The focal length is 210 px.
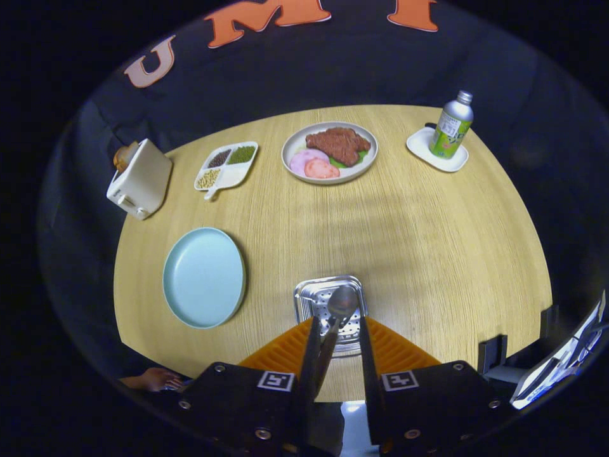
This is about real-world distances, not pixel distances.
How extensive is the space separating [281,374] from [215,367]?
0.03 meters

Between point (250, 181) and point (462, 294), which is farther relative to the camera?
point (250, 181)

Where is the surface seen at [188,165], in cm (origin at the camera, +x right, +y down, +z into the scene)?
(-36.9, -22.1, 55.1)

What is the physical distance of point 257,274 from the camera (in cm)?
33.3

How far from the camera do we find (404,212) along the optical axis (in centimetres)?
31.8

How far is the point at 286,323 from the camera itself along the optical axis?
285 mm

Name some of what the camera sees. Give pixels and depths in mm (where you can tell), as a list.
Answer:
- cutlery holder (331, 305)
- toaster (138, 178)
- pale blue plate (203, 278): 346 mm
- bottle (451, 125): 257 mm
- wooden table (437, 253): 272 mm
- small white tray (424, 149): 365 mm

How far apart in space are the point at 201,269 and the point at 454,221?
1.529 ft

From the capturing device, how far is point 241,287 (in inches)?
11.70

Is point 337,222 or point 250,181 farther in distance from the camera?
point 250,181

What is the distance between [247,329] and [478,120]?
0.97m

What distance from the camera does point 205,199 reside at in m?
0.45

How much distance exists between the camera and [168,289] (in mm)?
337

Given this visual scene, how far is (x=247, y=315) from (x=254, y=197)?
0.26m

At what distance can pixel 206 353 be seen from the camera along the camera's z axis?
0.954 feet

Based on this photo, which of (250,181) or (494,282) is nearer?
(494,282)

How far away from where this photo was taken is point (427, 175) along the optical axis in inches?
13.36

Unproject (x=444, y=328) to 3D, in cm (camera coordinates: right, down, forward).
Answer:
(19.6, 16.8, 21.7)
